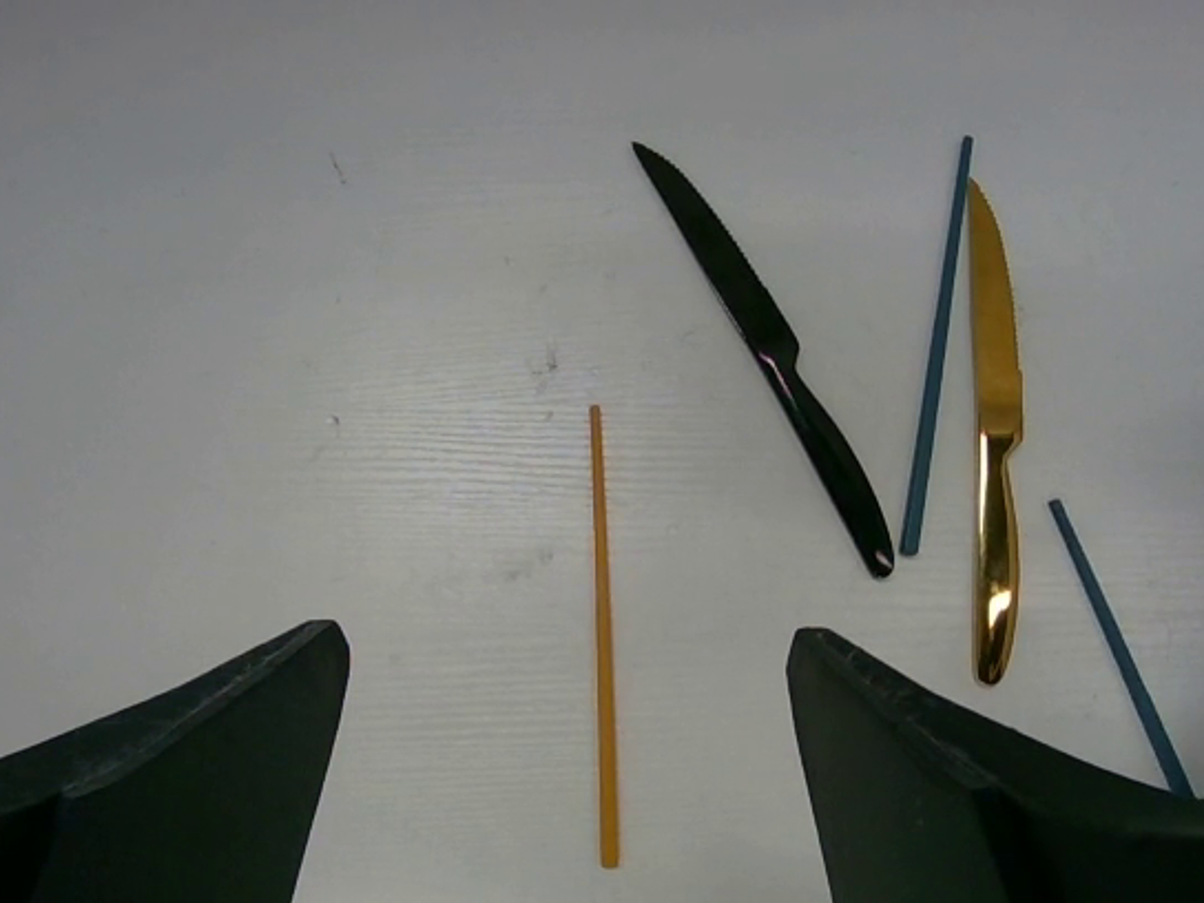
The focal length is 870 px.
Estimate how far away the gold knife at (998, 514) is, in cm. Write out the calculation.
Physical span: about 19.9 cm
Edge pixels: (994, 213), (1001, 677)
Apparent span = sqrt((1001 - 994)^2 + (677 - 213)^2) = 464 px
Depth = focal length * physical span / apparent span = 870 * 19.9 / 464 = 37.3 cm
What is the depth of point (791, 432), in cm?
36.4
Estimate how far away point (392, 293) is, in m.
0.378
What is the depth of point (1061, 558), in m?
0.354
